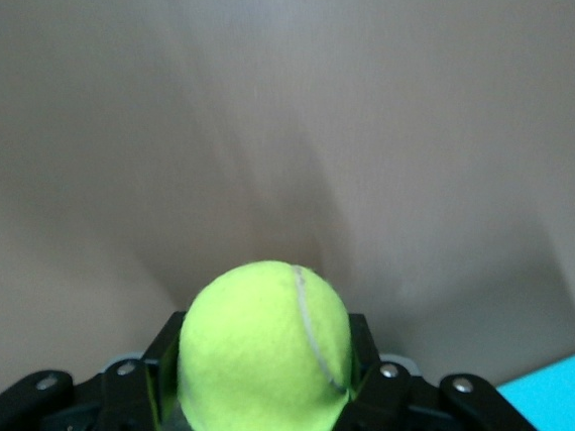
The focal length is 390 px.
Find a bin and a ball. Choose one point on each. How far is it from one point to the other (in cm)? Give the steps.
Bin: at (567, 396), depth ≈ 17.6 cm
Ball: at (264, 345), depth ≈ 11.7 cm
Difference across the image ≈ 14.1 cm
Depth difference = 17.6 − 11.7 = 5.9 cm
Distance = √(difference across the image² + depth difference²) = √(14.1² + 5.9²) = 15.3 cm
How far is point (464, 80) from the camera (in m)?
0.167
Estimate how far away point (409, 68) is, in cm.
16.6
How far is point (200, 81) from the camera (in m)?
0.166
